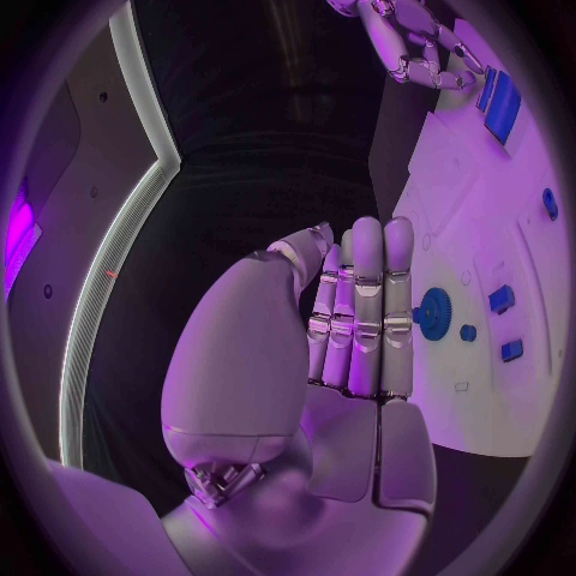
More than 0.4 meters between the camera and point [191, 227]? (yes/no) yes
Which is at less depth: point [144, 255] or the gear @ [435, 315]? That would be the gear @ [435, 315].
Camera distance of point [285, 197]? Estimated at 0.910 meters.
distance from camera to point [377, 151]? 0.473 meters from the camera.
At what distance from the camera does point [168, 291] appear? Point [168, 291] sits about 0.806 meters away.
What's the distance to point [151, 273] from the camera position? It's roughly 0.855 meters from the lens.
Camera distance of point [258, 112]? 0.875 meters.
